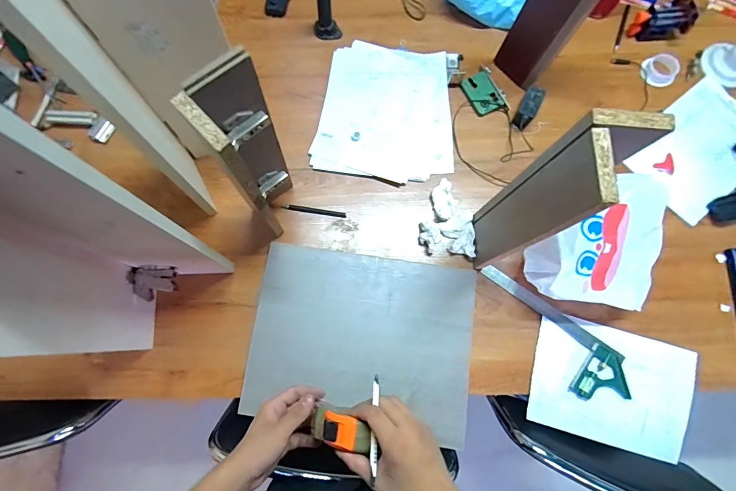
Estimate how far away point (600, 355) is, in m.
0.71
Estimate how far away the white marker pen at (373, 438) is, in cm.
43.5
